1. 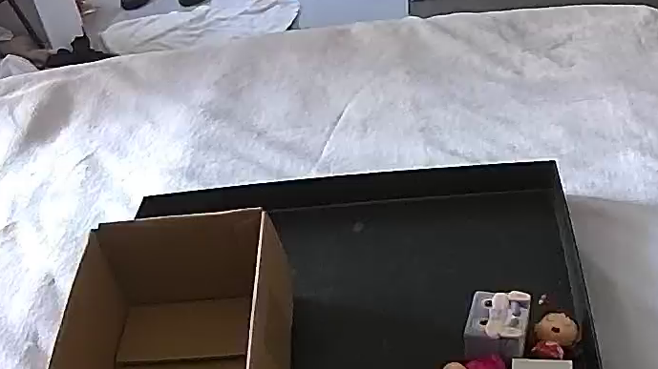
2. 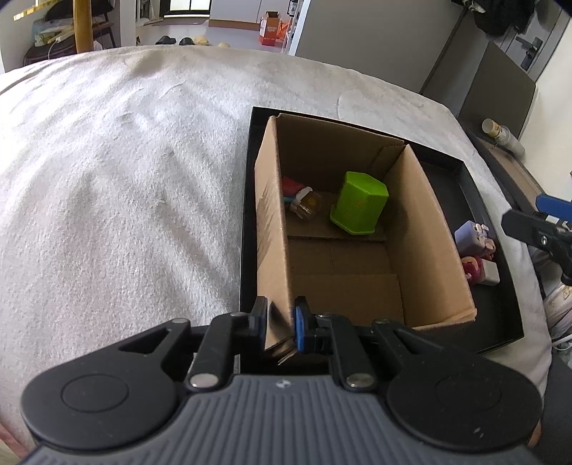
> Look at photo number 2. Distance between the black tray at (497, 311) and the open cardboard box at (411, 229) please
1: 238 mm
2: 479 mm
1
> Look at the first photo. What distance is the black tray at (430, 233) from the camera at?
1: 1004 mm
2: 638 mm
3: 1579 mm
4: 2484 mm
2
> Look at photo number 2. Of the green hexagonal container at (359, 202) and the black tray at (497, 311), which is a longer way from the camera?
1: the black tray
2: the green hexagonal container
1
